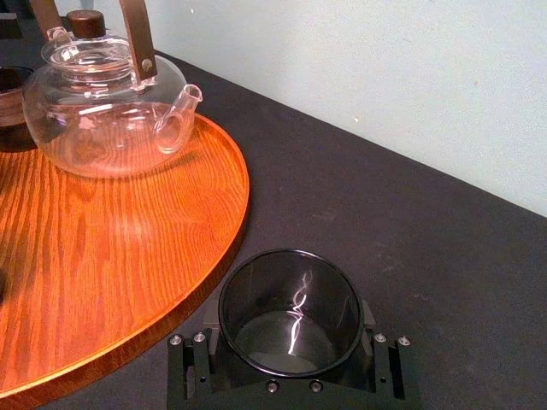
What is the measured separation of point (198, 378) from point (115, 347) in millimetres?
65

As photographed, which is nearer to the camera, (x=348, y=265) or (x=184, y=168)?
(x=348, y=265)

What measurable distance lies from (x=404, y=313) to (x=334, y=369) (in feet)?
0.326

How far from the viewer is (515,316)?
22.8cm

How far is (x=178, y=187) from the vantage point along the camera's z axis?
0.303 meters

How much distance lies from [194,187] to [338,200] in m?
0.131

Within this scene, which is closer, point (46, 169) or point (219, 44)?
point (46, 169)

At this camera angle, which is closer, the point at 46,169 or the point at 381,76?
the point at 46,169

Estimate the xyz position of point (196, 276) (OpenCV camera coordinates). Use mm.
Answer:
(-55, 46, 232)

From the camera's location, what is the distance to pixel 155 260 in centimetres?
24.0

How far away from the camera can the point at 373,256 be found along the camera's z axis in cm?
26.2

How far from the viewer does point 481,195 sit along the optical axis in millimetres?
328

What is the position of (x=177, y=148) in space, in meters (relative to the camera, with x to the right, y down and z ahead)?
(-0.088, -0.055, 0.300)

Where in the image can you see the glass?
[291, 312]

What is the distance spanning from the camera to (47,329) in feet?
0.652

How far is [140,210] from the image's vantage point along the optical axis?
27.8 cm

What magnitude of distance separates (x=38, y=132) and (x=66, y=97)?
4.4 cm

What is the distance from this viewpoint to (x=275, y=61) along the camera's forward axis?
0.435 meters
